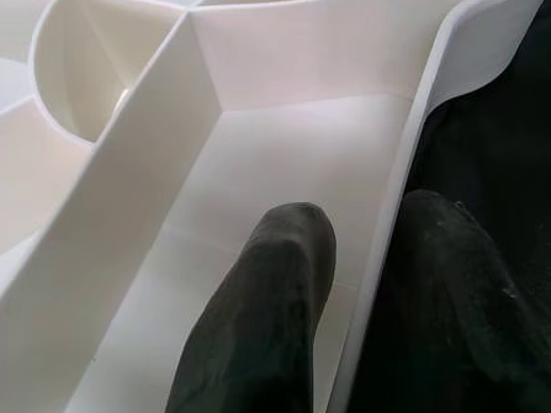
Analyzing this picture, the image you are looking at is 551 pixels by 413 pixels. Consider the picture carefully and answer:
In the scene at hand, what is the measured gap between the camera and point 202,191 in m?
0.136

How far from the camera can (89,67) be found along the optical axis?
0.148 meters

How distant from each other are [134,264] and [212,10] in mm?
70

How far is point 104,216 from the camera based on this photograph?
0.118m

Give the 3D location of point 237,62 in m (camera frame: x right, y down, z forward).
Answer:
(-0.010, -0.037, 0.128)

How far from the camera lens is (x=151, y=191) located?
128mm

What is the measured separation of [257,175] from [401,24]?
0.054 metres

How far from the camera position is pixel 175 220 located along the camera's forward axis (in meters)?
0.132

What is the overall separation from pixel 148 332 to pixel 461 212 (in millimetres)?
77

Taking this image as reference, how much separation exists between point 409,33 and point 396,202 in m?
0.058

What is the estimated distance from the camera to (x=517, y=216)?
12.0 centimetres

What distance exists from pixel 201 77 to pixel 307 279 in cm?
7.7

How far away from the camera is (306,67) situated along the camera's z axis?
0.128 m

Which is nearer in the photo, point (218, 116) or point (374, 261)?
point (374, 261)

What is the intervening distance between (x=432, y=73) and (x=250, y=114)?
0.055 m

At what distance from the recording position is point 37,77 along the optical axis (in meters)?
0.135

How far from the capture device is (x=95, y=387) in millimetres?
116

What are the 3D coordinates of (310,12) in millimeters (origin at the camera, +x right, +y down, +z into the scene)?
(8, -47, 119)

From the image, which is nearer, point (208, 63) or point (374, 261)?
point (374, 261)

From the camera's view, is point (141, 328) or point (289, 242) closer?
point (289, 242)

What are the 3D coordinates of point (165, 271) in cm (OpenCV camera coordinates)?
(-2.7, 1.6, 12.7)
